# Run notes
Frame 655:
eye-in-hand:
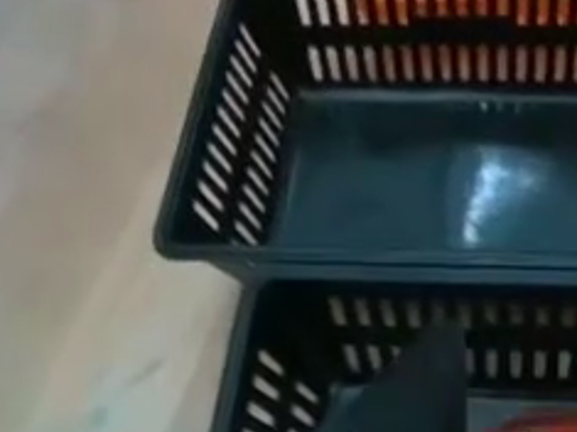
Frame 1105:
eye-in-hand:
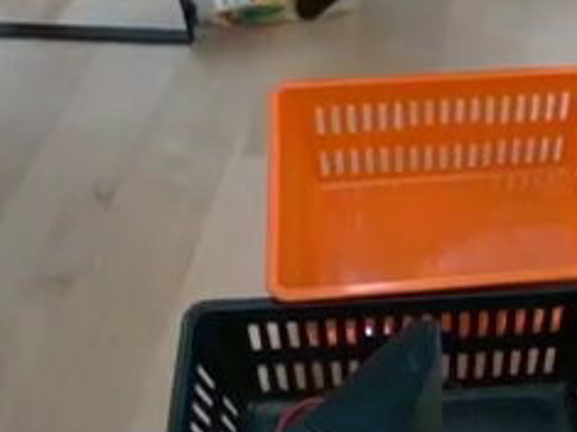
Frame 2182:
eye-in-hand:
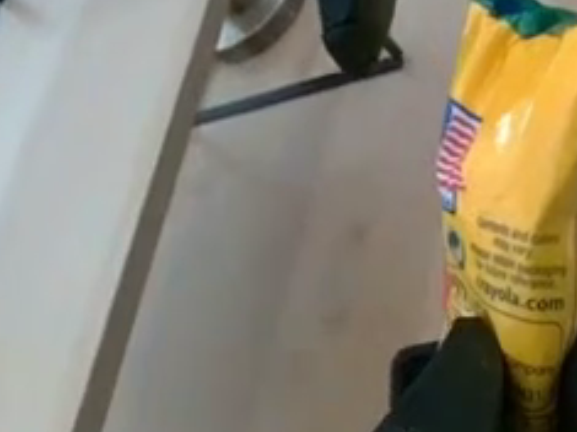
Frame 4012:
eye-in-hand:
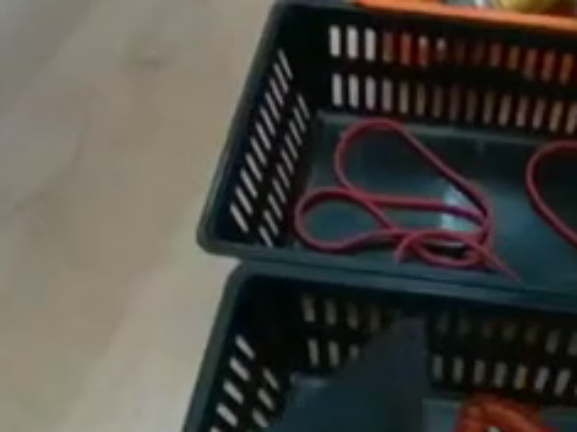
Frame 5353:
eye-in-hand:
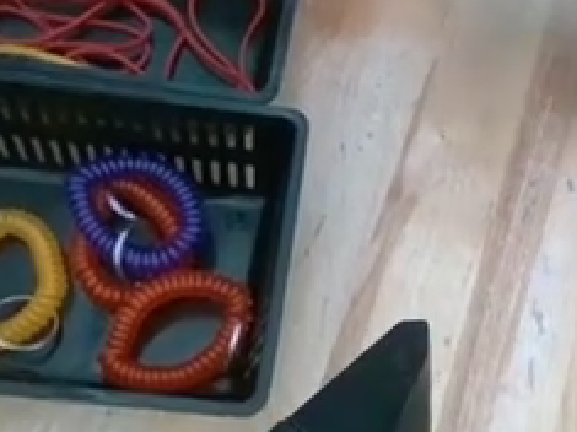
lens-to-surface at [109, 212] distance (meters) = 0.320
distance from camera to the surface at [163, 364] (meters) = 0.313
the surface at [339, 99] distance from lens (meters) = 0.364
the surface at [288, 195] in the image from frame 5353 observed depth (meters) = 0.287
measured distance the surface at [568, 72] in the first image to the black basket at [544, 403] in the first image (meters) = 0.120
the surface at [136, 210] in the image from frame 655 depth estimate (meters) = 0.301
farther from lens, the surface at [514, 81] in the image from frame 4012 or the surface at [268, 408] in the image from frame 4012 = surface at [514, 81] in the image from frame 4012
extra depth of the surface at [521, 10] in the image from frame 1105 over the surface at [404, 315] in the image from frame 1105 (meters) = 0.175
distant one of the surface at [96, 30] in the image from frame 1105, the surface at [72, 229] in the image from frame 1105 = surface at [96, 30] in the image from frame 1105
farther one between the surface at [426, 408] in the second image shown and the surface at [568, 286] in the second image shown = surface at [568, 286] in the second image shown
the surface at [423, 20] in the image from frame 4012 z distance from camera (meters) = 0.291
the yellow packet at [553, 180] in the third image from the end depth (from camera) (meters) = 0.081
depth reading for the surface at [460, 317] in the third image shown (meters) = 0.102
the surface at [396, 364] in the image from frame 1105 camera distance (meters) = 0.089
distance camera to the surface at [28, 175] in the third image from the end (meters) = 0.400
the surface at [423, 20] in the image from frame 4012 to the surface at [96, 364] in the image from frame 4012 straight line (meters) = 0.168
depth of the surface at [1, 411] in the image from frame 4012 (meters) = 0.288
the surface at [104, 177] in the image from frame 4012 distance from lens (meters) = 0.336
